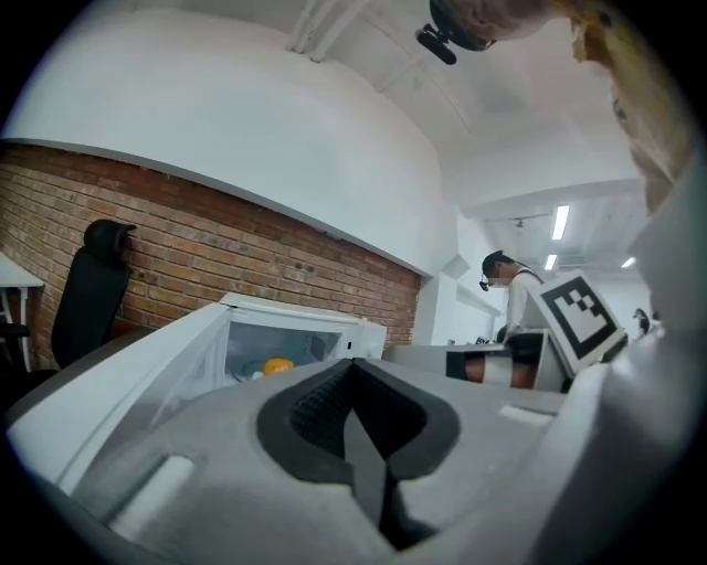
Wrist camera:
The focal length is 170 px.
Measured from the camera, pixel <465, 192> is 1.40m away.
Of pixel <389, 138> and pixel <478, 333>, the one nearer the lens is pixel <389, 138>.
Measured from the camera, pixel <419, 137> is 1.44m away.
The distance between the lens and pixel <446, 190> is 1.55m.
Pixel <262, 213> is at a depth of 0.74m.
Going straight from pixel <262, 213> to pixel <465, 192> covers 1.82m.
